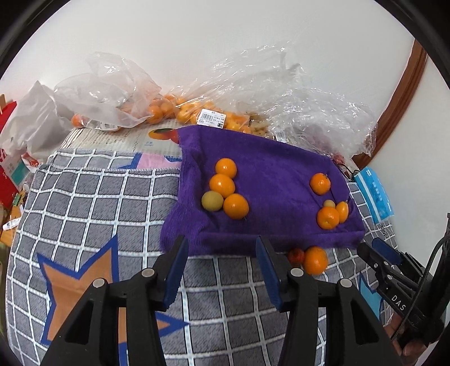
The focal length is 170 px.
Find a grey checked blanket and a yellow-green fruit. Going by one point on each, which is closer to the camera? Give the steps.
Grey checked blanket: pixel (222, 318), depth ≈ 15.1 cm
Yellow-green fruit: pixel (211, 200), depth ≈ 21.3 cm
Comparison: 15.1 < 21.3
Closer to the camera: grey checked blanket
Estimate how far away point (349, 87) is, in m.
0.343
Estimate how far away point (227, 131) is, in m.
0.298
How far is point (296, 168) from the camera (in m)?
0.343
